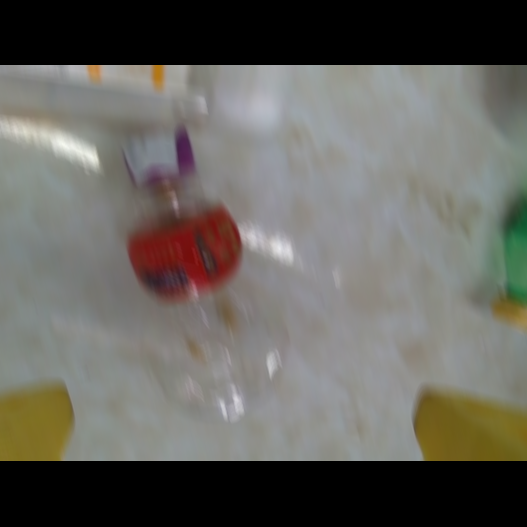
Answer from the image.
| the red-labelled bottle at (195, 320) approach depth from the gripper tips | 11.7 centimetres. |
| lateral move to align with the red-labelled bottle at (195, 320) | Left by 3.0 centimetres. |
